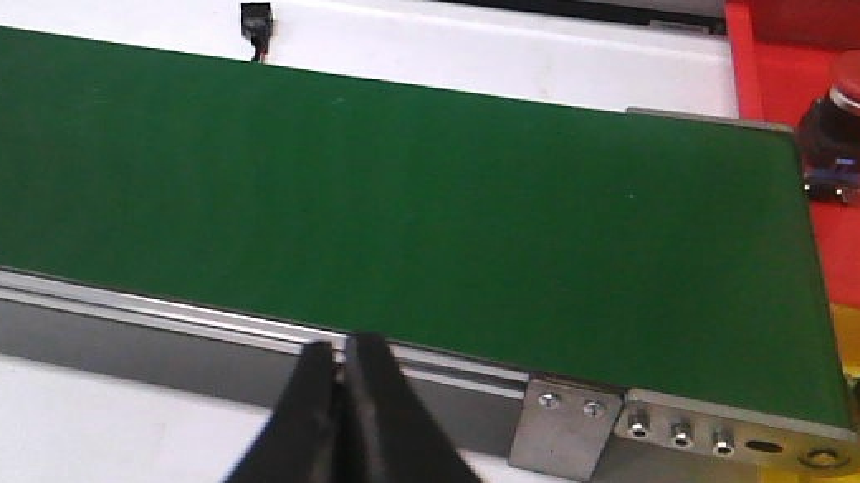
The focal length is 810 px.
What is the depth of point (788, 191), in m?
0.35
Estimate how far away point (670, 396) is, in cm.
28.5
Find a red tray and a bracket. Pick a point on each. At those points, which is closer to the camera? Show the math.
Red tray: at (786, 23), depth ≈ 51.5 cm
Bracket: at (561, 425), depth ≈ 30.7 cm
Comparison: 30.7 < 51.5
Answer: bracket
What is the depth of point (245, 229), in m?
0.34
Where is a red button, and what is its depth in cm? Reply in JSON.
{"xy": [839, 121], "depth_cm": 40.3}
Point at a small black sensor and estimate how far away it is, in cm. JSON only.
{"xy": [257, 23], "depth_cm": 53.5}
